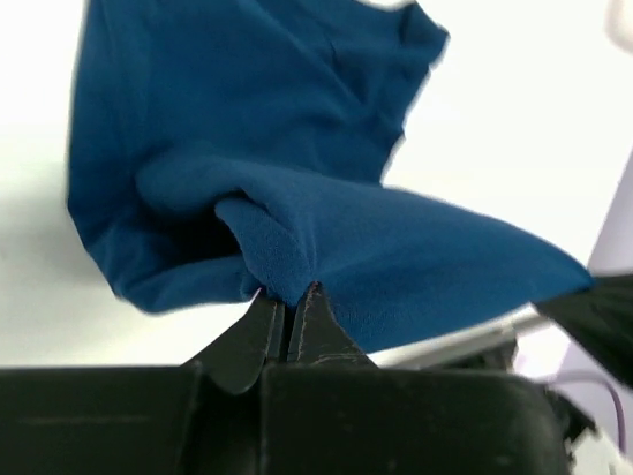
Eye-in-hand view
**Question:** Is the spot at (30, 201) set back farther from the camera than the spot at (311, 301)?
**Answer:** Yes.

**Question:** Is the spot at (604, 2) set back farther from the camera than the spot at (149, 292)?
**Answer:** Yes.

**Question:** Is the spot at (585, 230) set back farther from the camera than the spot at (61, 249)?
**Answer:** Yes.

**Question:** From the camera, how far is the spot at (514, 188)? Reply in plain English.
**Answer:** From the look of it, the spot at (514, 188) is 19.8 inches from the camera.

